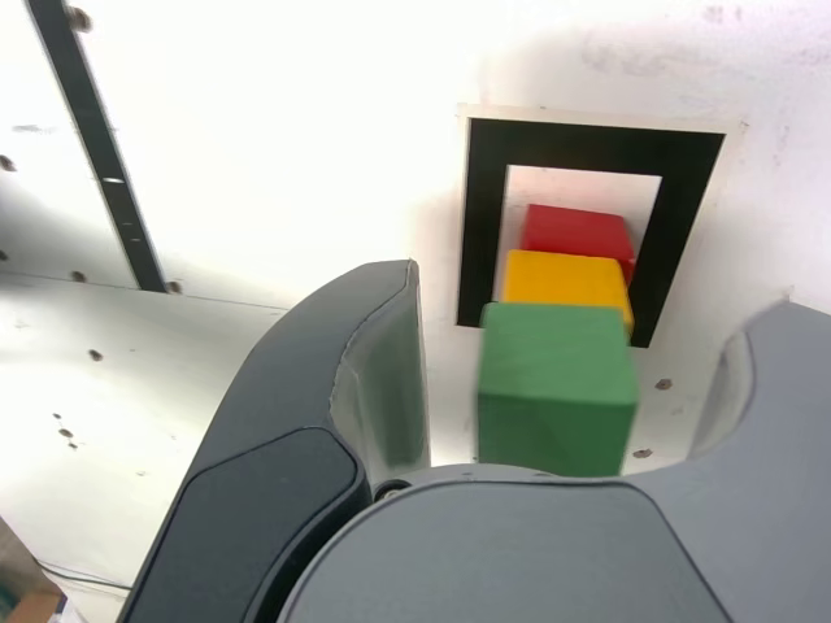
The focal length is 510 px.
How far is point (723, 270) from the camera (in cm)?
22.2
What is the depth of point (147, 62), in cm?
21.8
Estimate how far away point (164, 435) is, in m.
0.387
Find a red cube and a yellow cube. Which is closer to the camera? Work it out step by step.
Red cube: at (555, 230), depth ≈ 20.5 cm
Yellow cube: at (538, 278), depth ≈ 17.9 cm
Comparison: 17.9 < 20.5
Closer: yellow cube
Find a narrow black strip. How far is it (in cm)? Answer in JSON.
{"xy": [59, 39], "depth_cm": 22.0}
